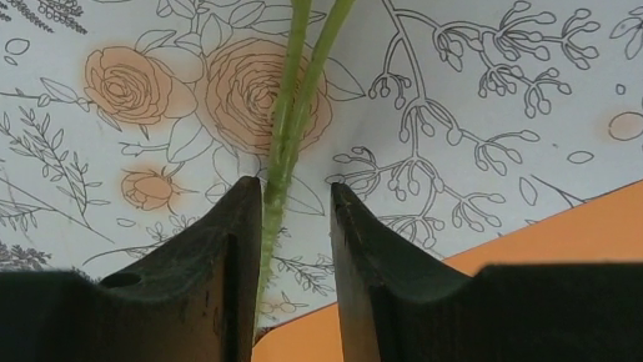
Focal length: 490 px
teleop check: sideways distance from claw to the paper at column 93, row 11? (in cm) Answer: 5.6 to the left
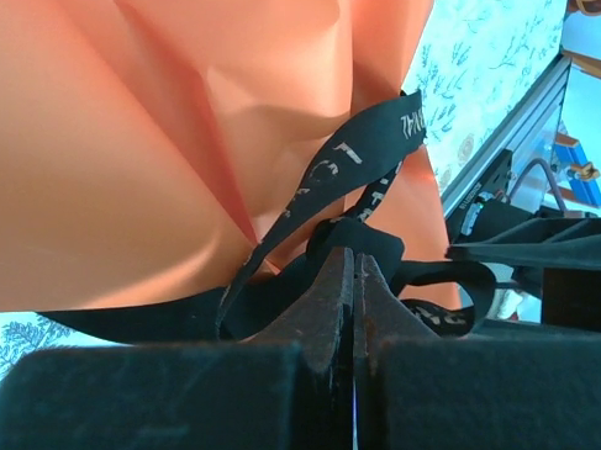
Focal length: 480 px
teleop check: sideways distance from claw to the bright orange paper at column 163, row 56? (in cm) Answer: 5.6 to the left
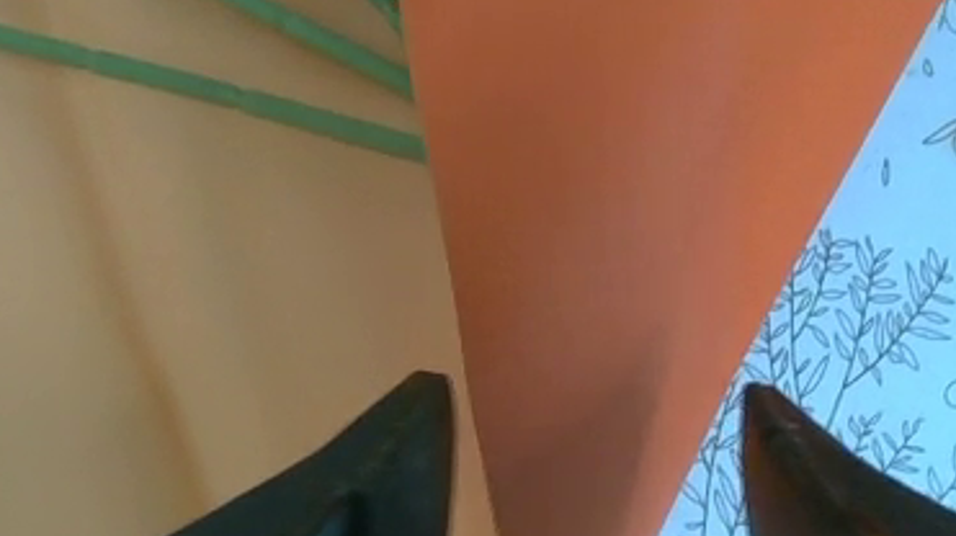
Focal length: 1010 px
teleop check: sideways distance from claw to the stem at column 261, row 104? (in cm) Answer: 7.0 to the left
